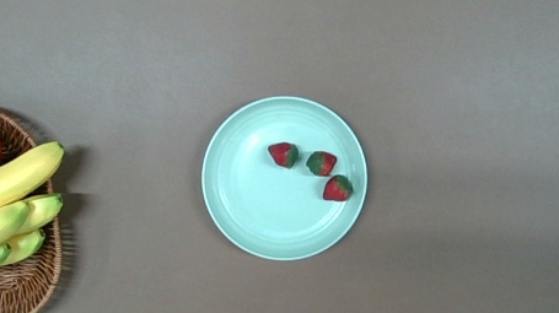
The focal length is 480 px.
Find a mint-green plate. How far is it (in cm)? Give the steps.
Position in the image: (272, 210)
Edges: (202, 178), (366, 178)
Span in pixels = 366 - 202 = 164 px
Physical span ~ 19.9 cm
Distance from the camera = focal length * physical span / span in pixels = 480 * 19.9 / 164 = 58.2 cm
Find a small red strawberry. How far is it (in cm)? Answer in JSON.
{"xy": [283, 152], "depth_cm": 56.2}
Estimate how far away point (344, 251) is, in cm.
61.1
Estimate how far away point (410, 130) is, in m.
0.591
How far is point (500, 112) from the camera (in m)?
0.588
